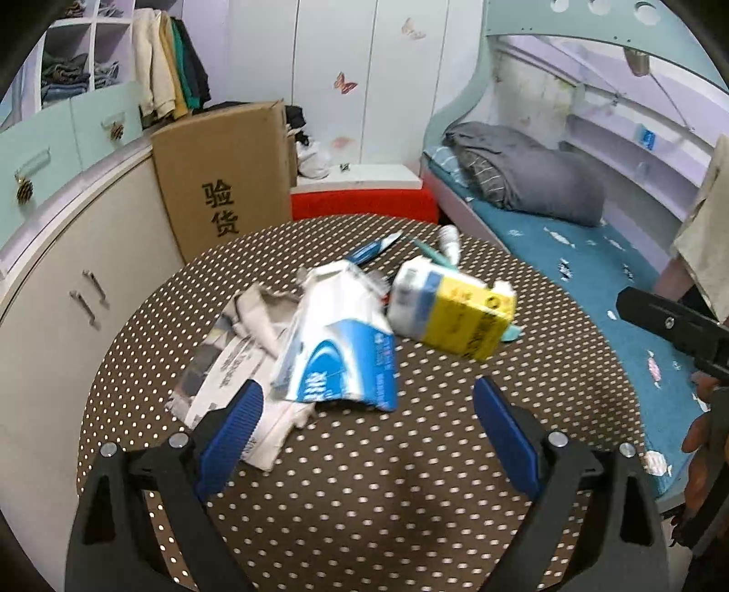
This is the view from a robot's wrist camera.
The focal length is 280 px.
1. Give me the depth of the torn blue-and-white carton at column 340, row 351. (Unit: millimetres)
189 millimetres from the camera.
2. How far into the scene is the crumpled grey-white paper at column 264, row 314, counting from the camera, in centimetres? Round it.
The crumpled grey-white paper at column 264, row 314 sits about 21 centimetres away.
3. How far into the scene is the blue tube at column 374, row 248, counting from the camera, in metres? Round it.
I'd estimate 0.32 metres.
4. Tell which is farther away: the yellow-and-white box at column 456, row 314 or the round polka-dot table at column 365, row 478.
The yellow-and-white box is farther.
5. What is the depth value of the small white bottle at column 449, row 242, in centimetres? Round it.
Close to 32 centimetres.
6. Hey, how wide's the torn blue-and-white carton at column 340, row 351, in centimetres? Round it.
Approximately 8 centimetres.
